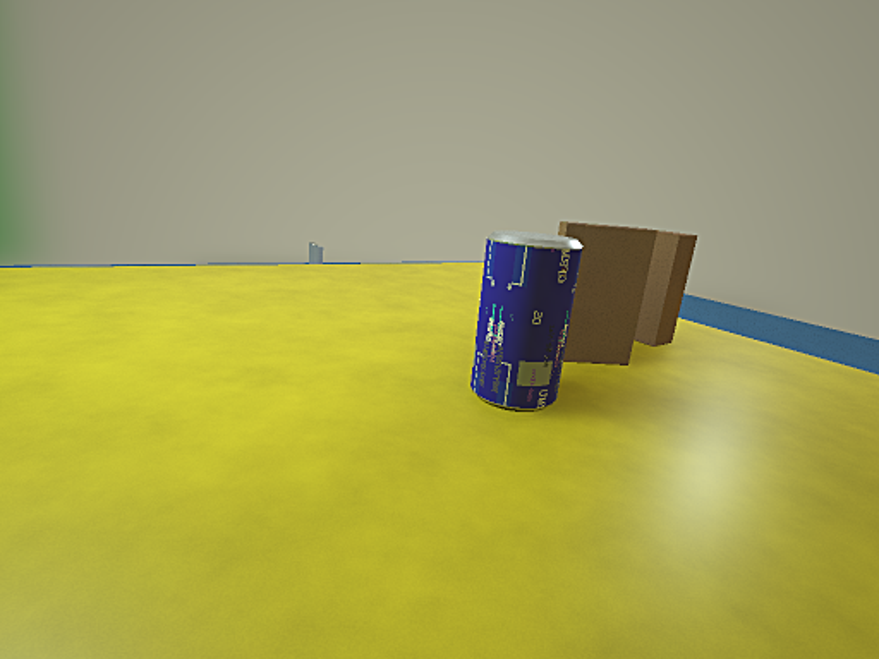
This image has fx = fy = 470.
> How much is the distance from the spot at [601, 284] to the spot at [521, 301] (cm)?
15.1
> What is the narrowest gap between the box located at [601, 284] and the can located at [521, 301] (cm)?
6.2
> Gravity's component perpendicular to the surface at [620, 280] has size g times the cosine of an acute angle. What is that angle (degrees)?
90
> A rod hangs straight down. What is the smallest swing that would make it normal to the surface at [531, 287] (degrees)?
90
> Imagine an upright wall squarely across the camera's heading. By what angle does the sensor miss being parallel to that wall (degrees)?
17
